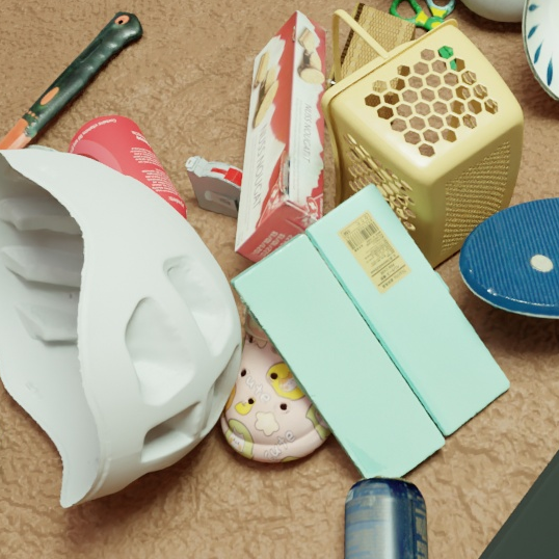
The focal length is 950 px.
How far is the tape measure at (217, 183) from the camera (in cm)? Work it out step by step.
Opposite edges: (186, 160), (236, 218)
Actual span parallel to the image plane ≈ 6.8 cm
Span in pixels = √((236 - 186)² + (218 - 160)²) = 77 px
Distance = focal length · actual span / span in pixels = 950 · 6.8 / 77 = 83.9 cm
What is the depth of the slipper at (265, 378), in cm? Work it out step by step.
Opposite edges: (239, 295), (330, 435)
Actual span parallel to the image plane ≈ 13.0 cm
Span in pixels = √((330 - 239)² + (435 - 295)²) = 167 px
Distance = focal length · actual span / span in pixels = 950 · 13.0 / 167 = 74.0 cm
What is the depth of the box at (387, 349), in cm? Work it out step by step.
Opposite edges: (293, 238), (440, 449)
Actual span parallel to the image plane ≈ 18.9 cm
Span in pixels = √((440 - 293)² + (449 - 238)²) = 257 px
Distance = focal length · actual span / span in pixels = 950 · 18.9 / 257 = 69.9 cm
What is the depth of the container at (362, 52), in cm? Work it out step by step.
Opposite edges: (328, 91), (419, 31)
Actual span parallel to the image plane ≈ 10.3 cm
Span in pixels = √((419 - 328)² + (91 - 31)²) = 109 px
Distance = focal length · actual span / span in pixels = 950 · 10.3 / 109 = 89.8 cm
